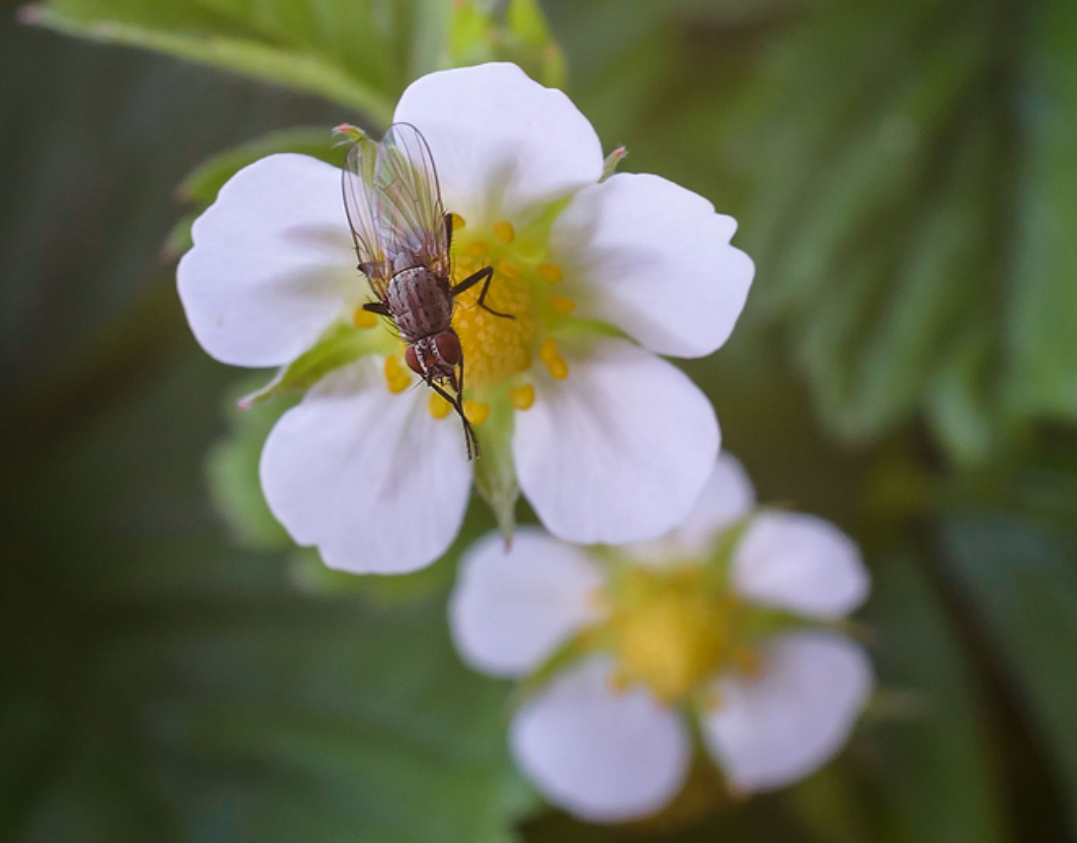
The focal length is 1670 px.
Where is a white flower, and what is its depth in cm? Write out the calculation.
Location: (516, 367)
Endpoints: (198, 338), (731, 323)
Span in pixels = sqrt((731 - 198)^2 + (338 - 323)^2) = 533 px
True span ≈ 1.4 cm
Depth = focal length * true span / span in pixels = 1670 * 1.4 / 533 = 4.4 cm
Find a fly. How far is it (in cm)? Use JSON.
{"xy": [412, 256], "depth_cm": 4.6}
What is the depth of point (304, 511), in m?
0.045
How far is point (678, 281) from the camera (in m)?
0.043
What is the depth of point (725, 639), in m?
0.067
